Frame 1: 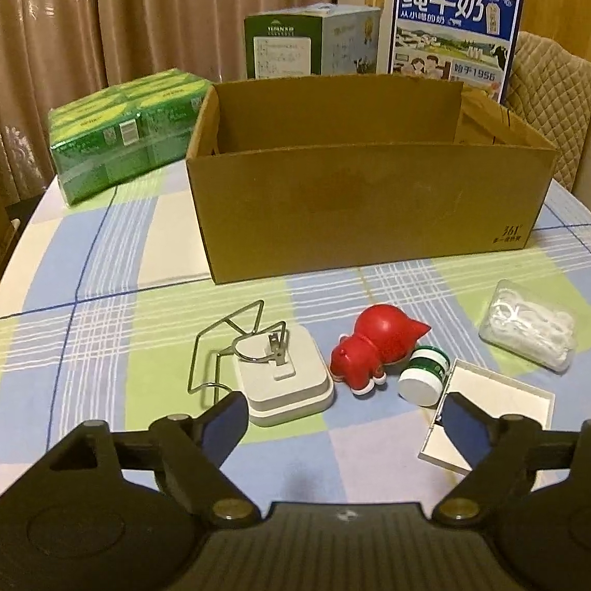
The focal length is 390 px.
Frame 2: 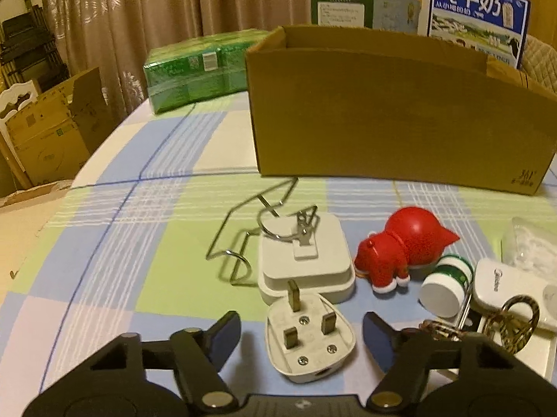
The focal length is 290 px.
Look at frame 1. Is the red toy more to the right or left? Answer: right
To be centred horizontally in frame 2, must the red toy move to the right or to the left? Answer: left
